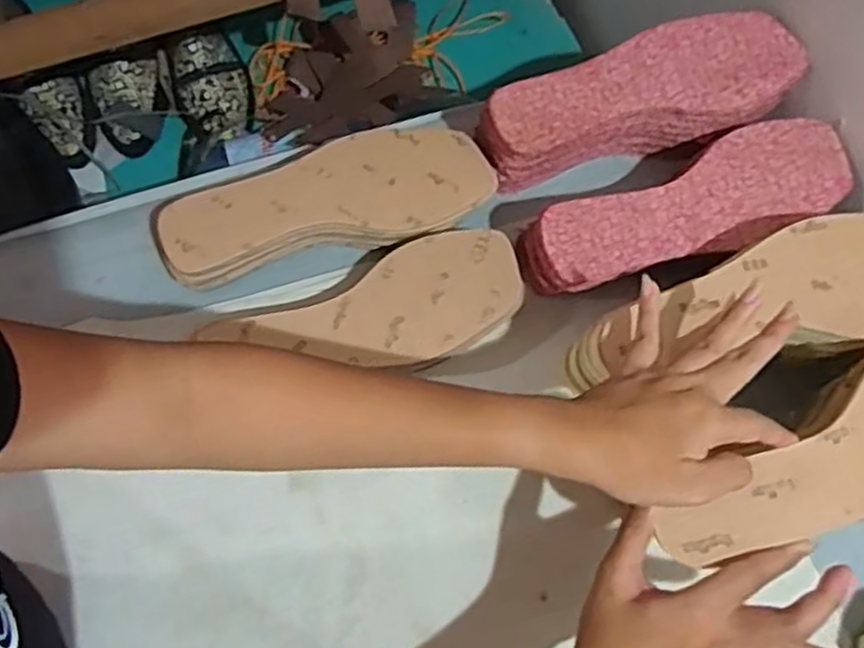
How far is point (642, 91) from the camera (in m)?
0.565
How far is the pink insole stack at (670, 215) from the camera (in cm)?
57.3
